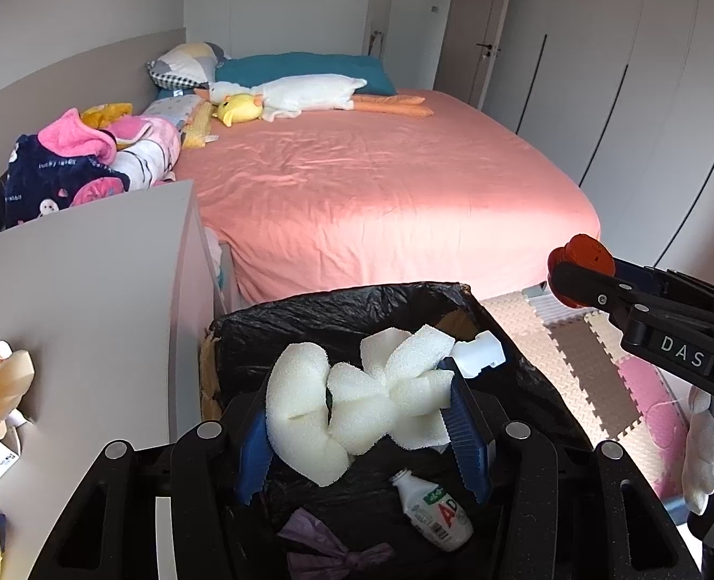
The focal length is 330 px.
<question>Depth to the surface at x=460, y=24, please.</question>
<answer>Approximately 215.3cm.</answer>
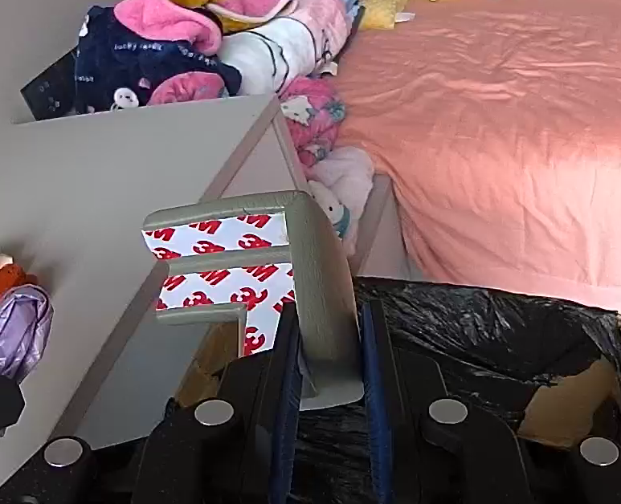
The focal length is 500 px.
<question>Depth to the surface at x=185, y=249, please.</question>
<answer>Approximately 14.8cm.</answer>
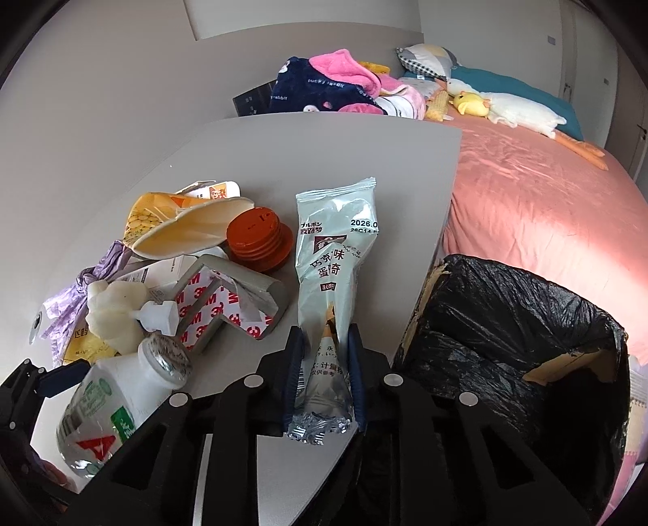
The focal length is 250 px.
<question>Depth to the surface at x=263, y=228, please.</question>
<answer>Approximately 14.6cm.</answer>
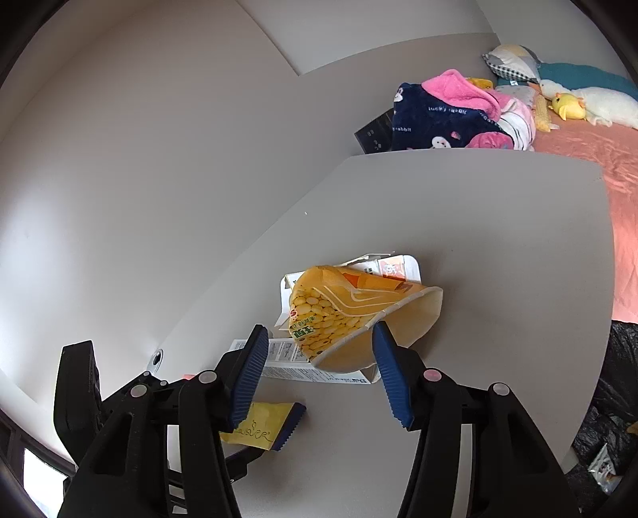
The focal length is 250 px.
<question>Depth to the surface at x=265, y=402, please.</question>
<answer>Approximately 18.8cm.</answer>
